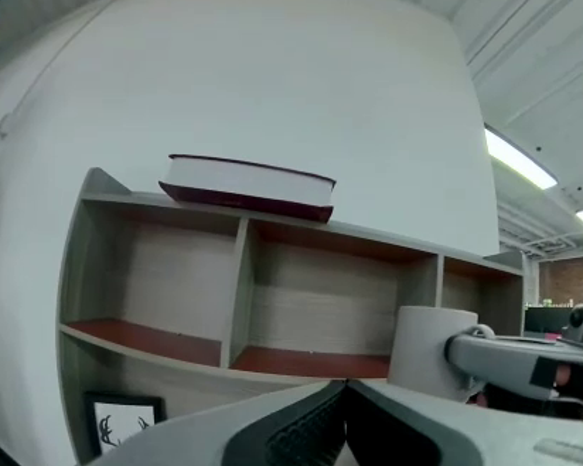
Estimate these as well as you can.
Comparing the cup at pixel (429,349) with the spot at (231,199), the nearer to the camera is the cup at pixel (429,349).
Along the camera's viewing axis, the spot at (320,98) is 53.5 cm out.
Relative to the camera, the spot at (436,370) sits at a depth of 11.4 cm.
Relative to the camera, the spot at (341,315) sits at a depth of 38.8 cm.
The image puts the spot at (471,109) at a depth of 58.9 cm.
